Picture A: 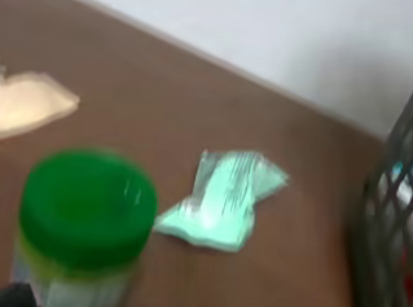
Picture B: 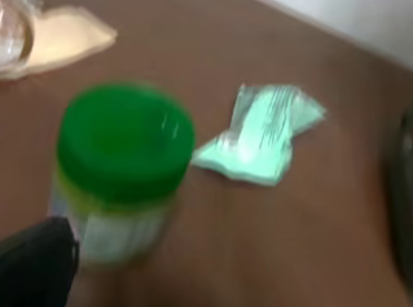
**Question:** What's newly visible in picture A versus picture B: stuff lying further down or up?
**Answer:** up

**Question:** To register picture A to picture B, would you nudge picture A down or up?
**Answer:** up

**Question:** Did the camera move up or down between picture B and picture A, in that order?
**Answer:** up

